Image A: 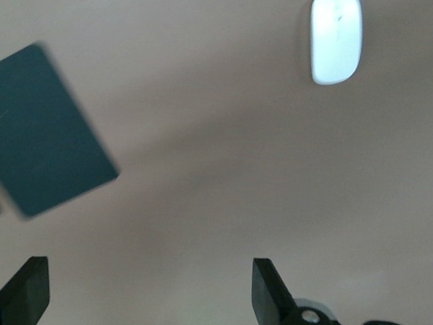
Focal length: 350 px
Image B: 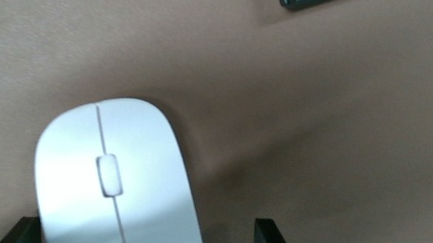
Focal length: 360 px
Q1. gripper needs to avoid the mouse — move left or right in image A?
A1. left

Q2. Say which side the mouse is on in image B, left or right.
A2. left

